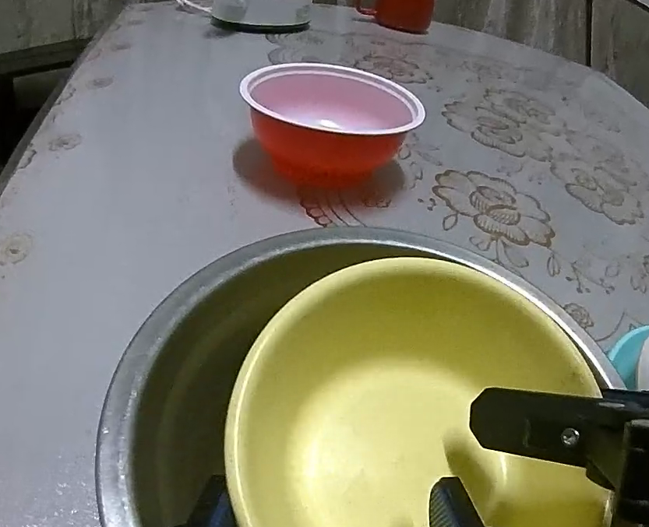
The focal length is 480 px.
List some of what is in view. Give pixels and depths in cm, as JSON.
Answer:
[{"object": "red mug", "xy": [399, 0], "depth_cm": 65.5}, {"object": "large steel basin", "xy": [157, 377], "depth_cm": 13.0}, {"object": "yellow bowl", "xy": [375, 409], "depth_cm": 14.8}]

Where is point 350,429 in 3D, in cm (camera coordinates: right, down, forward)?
(0.8, 5.2, 14.3)

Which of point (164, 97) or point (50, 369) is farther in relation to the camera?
point (164, 97)

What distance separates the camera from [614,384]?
6.05 inches

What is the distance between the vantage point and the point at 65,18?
154.5 cm

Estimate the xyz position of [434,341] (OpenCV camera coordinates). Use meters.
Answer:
(0.037, 0.026, 0.156)

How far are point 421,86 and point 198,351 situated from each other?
1.431 feet

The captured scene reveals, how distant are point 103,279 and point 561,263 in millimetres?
278

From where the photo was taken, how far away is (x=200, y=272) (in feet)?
0.526

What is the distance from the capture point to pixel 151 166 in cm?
30.2

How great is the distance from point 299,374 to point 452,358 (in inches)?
2.15

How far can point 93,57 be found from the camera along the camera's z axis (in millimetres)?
463

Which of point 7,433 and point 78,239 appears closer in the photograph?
point 7,433

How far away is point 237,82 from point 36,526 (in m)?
0.398

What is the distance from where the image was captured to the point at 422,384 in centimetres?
15.6

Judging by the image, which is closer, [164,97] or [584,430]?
[584,430]

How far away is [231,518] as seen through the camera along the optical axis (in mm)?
96

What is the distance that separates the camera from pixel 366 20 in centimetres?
70.8
